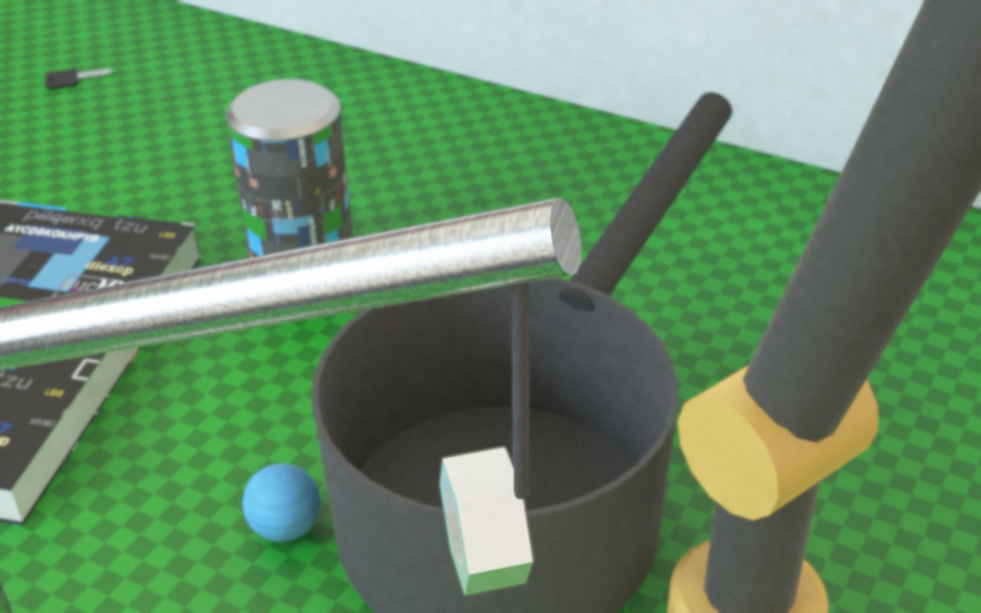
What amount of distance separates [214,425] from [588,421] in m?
0.208

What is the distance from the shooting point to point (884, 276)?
1.351ft

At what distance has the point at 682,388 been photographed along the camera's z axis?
2.395 ft

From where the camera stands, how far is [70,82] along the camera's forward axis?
101.6 cm

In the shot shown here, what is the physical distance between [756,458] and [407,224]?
1.393 ft

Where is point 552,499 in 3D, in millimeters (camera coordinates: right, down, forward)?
(32, 99, 661)

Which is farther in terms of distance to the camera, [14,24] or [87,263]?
[14,24]

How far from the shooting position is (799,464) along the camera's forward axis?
483mm

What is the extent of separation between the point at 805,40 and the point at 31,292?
523 mm

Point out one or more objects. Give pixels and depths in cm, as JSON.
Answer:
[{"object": "nut", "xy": [485, 521], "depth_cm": 26.1}, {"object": "ball", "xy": [281, 502], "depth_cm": 62.3}]

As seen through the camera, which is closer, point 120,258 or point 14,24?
point 120,258

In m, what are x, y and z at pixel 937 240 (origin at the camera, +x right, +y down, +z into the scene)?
(0.139, -0.021, 0.400)

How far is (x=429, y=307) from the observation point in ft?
2.179

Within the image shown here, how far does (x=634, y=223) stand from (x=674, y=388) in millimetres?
121

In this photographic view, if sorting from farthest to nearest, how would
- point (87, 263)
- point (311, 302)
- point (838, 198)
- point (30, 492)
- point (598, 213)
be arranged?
point (598, 213), point (87, 263), point (30, 492), point (838, 198), point (311, 302)

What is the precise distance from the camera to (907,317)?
776 mm

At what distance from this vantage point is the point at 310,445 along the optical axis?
0.700m

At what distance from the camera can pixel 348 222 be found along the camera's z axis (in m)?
0.790
